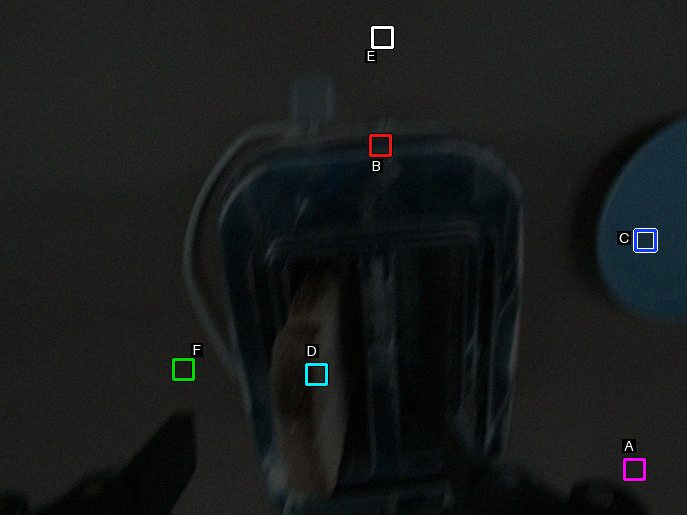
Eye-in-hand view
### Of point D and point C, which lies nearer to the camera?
point D

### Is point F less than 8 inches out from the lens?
no

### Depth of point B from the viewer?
approx. 7.2 inches

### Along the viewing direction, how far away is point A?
approx. 19.8 inches

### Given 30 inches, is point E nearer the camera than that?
yes

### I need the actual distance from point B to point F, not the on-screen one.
approx. 13.4 inches

